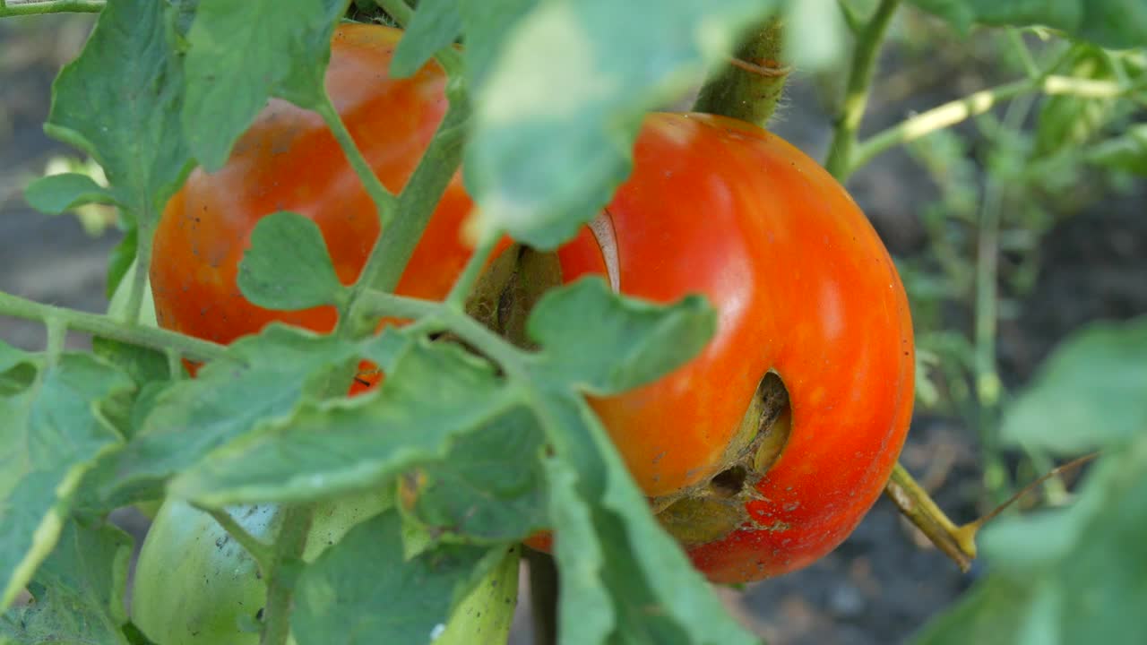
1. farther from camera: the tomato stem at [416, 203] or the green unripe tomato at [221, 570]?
the green unripe tomato
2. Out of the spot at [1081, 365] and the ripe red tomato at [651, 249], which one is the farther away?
the ripe red tomato at [651, 249]
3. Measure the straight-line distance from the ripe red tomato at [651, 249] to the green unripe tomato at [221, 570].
about 0.098m
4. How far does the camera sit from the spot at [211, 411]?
about 0.248m
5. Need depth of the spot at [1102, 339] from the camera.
about 0.189m
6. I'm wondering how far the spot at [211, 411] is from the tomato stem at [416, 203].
about 0.047m
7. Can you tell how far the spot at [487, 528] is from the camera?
about 0.252m
